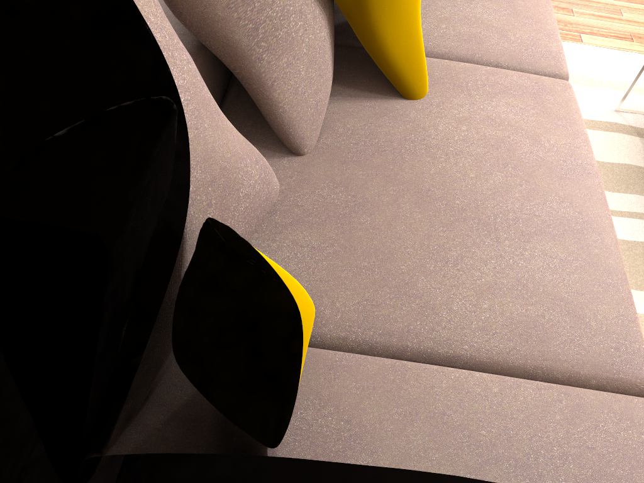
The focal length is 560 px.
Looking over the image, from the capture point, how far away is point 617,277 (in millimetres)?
1184

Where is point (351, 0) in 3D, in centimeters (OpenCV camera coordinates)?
(7, -55, 127)

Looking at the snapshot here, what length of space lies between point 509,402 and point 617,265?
1.48ft

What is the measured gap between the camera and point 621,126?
7.96 ft

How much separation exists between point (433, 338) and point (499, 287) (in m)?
0.19

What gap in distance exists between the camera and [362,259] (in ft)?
3.72

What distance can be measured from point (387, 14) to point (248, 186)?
1.92 feet

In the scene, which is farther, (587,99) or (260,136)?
(587,99)

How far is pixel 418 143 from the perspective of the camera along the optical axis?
1346 millimetres

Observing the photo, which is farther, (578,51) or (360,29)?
(578,51)

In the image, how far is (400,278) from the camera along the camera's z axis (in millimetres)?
1113

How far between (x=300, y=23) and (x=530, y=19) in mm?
977

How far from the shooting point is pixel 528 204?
126 cm

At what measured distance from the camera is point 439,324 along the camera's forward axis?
1063mm

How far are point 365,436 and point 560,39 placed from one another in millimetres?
1482

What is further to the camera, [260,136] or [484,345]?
[260,136]

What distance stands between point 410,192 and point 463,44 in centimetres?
69

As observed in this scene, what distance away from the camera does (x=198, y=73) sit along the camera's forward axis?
101 cm

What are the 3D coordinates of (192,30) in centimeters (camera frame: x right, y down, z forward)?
(-25, -41, 109)

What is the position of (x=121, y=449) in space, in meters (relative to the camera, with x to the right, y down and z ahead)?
(-0.31, 0.33, 0.87)

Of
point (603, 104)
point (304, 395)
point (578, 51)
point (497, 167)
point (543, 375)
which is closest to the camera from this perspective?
point (304, 395)

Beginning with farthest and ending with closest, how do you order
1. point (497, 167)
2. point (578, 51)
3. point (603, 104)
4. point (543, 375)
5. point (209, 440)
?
point (578, 51), point (603, 104), point (497, 167), point (543, 375), point (209, 440)

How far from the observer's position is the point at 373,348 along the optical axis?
104cm
